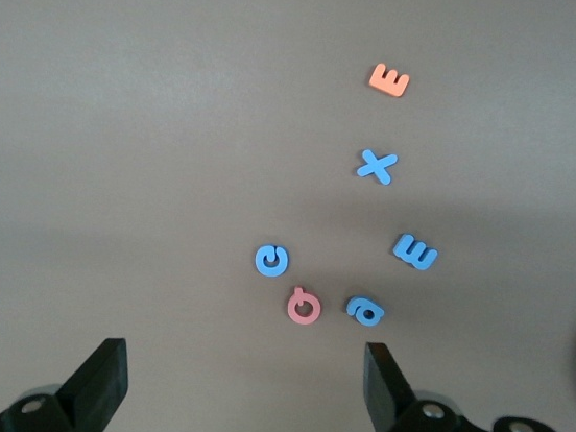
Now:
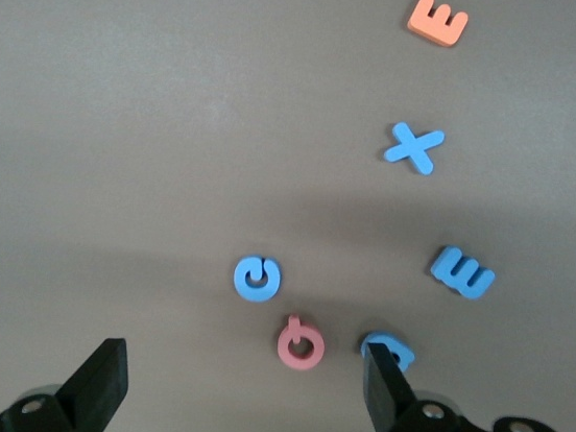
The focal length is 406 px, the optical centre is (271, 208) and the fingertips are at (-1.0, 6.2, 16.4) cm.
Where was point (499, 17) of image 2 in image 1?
[431, 77]
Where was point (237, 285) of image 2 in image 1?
[257, 265]
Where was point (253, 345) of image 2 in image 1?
[269, 308]
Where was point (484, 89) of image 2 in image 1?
[424, 125]
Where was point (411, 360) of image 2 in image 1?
[382, 315]
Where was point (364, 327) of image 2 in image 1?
[349, 293]
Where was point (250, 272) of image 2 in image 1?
[267, 256]
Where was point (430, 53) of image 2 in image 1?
[385, 102]
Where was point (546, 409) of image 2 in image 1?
[482, 348]
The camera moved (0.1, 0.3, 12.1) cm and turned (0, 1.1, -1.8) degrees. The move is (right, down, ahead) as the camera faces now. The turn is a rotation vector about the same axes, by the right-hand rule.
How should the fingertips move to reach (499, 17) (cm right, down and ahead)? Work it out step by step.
Same point in image 1: (431, 77)
Lens distortion: small
With the camera's turn undone = (431, 77) rotated by (0, -1.1, 1.8) degrees = (426, 83)
Parallax in x = 426 - 499 = -73 px
Pixels from centre = 426 - 271 = 155 px
Depth = (focal length * move right - pixels from centre * move ahead) / parallax = (406 * 0.1 - 155 * 12.1) / (-73) = (40.6 - 1875.5) / (-73) = -1834.9 / (-73) = 25.1 cm
Right of the camera: about 14.2 cm
Down from the camera: about -12.1 cm
Offset = (right, down, depth) - fingertips = (14.2, -12.1, 25.1) - (-1.0, 6.2, 16.4) = (15.2, -18.3, 8.7) cm
Between the fingers? no
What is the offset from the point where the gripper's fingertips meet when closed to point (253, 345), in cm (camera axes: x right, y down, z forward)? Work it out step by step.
Same point in image 1: (269, 308)
Lens distortion: small
With the camera's turn undone = (269, 308) rotated by (0, -1.1, 1.8) degrees = (258, 308)
Parallax in y = 308 - 345 = -37 px
Pixels from centre = 308 - 208 = 100 px
Depth = (focal length * move down - pixels from centre * move ahead) / parallax = (406 * 0.3 - 100 * 12.1) / (-37) = (121.8 - 1210) / (-37) = -1088.2 / (-37) = 29.4 cm
Right of the camera = (x - centre x) * depth / focal length = (253 - 271) * 29.4 / 406 = -1.3 cm
Down from the camera = (y - centre y) * depth / focal length = (345 - 208) * 29.4 / 406 = 9.9 cm
Offset = (right, down, depth) - fingertips = (-1.3, 9.9, 29.4) - (-1.0, 6.2, 16.4) = (-0.3, 3.7, 13.0) cm
Between the fingers? no
